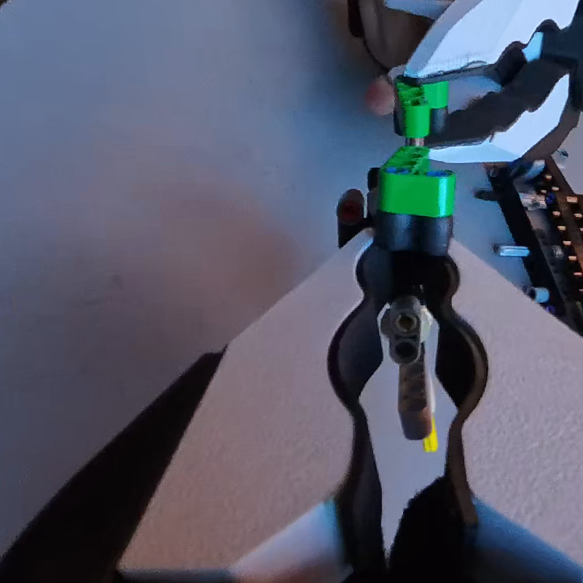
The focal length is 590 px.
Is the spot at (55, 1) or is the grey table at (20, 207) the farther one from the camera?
the spot at (55, 1)
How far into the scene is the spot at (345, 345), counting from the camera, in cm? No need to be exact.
approx. 10 centimetres
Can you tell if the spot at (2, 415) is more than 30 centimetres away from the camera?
nope
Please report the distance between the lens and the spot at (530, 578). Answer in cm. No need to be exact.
approx. 6 centimetres
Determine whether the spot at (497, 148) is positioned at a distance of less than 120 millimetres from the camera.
nope
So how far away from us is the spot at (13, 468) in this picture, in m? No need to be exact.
approx. 0.17 metres
